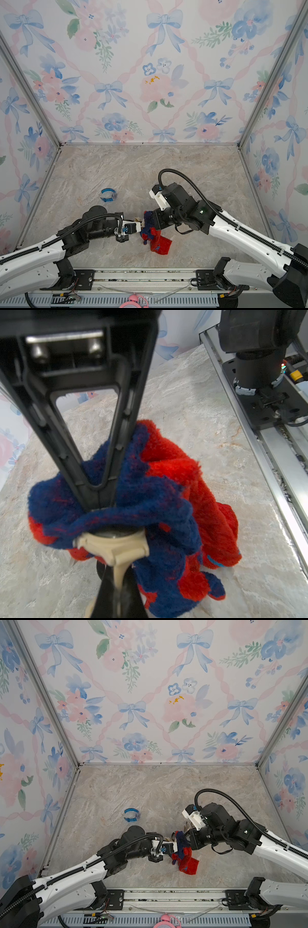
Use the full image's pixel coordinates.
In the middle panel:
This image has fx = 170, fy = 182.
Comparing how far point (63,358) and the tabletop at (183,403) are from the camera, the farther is the tabletop at (183,403).
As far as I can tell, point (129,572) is 7.7 cm from the camera.
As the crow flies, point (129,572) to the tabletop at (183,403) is 37.4 cm.
